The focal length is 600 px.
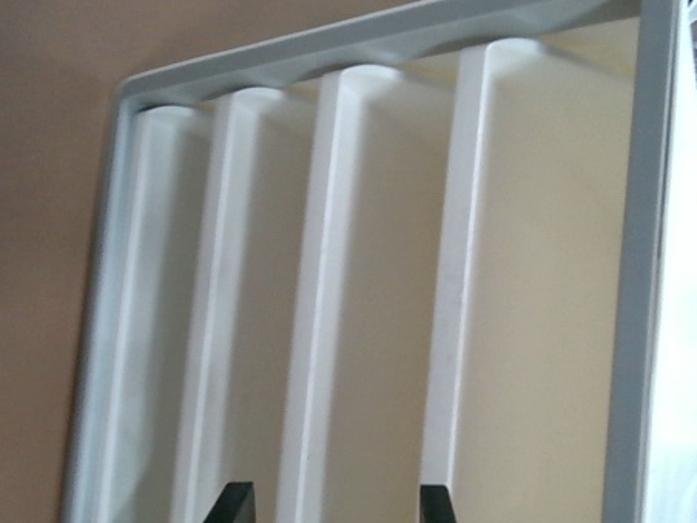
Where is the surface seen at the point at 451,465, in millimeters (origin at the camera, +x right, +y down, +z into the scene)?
(38, 75, 214)

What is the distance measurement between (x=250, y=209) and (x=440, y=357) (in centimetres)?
13.7

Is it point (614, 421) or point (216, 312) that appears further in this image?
point (216, 312)

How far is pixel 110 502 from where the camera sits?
0.32m

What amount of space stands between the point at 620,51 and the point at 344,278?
0.458 ft

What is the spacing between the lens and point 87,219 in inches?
13.37

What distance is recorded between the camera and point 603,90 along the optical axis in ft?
0.76

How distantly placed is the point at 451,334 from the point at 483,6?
0.407 ft

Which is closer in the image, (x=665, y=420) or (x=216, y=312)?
(x=665, y=420)

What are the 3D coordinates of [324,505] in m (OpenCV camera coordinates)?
(-0.010, 0.105, 0.250)

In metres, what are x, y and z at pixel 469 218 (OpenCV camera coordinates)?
(0.046, -0.016, 0.225)

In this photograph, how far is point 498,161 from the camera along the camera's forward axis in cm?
23.5

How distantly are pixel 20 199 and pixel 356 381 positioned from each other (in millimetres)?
195

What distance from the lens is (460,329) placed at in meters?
0.22

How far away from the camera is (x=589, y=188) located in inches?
9.00

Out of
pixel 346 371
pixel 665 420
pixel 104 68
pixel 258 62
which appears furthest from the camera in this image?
pixel 104 68

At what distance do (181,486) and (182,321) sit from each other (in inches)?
4.05

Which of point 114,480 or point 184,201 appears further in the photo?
point 184,201

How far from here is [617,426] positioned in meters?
0.17

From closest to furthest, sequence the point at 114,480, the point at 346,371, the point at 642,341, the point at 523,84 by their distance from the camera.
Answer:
the point at 642,341 → the point at 523,84 → the point at 346,371 → the point at 114,480

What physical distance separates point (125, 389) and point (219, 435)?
69mm

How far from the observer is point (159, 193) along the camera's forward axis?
0.35 m

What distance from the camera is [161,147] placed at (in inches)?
13.75
